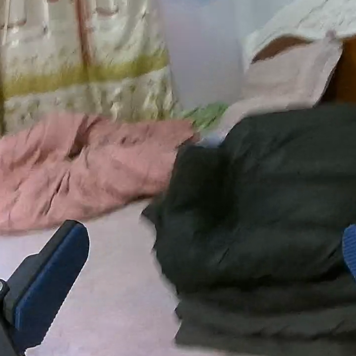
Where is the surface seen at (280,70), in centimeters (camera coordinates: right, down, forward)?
(33.1, -34.8, 90.7)

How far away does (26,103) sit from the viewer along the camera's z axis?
1268 millimetres

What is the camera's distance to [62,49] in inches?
47.33

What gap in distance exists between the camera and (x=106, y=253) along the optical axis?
548 mm

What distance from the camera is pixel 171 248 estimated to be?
0.899 feet

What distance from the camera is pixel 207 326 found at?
11.74 inches

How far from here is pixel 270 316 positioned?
25.9 centimetres

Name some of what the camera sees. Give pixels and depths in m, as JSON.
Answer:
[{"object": "black padded jacket", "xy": [296, 196], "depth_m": 0.238}, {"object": "crumpled pink quilt", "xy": [43, 171], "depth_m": 0.792}, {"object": "pillow", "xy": [291, 77], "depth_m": 0.816}, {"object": "pink bed sheet", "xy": [118, 344], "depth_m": 0.324}]

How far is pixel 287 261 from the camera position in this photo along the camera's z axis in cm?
22.2

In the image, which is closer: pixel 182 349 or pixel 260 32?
pixel 182 349

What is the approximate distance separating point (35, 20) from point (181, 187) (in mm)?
1287

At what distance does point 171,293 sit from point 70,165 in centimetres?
52.6

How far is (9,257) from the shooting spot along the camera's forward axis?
1.842 feet

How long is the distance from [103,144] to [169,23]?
883mm

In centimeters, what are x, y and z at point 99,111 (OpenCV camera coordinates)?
(-37.5, -30.3, 138.1)

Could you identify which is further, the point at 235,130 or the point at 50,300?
the point at 235,130

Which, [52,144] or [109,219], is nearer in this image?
[109,219]

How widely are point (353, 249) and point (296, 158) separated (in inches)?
6.69
